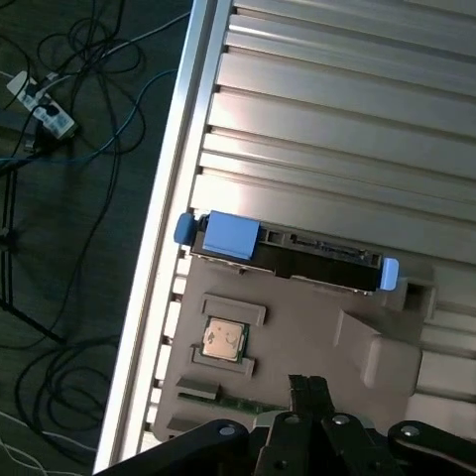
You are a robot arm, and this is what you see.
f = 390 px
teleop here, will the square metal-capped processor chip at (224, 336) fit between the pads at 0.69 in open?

no

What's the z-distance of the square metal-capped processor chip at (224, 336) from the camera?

The depth is 34.2 cm.

